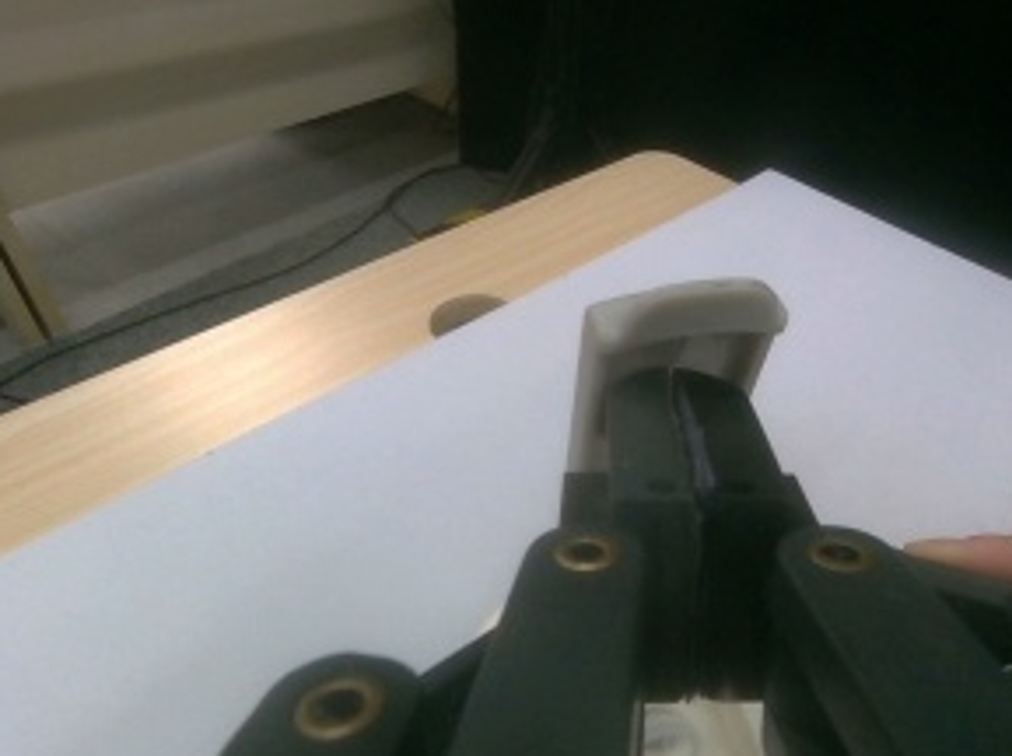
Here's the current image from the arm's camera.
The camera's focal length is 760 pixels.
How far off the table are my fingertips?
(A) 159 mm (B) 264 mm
A

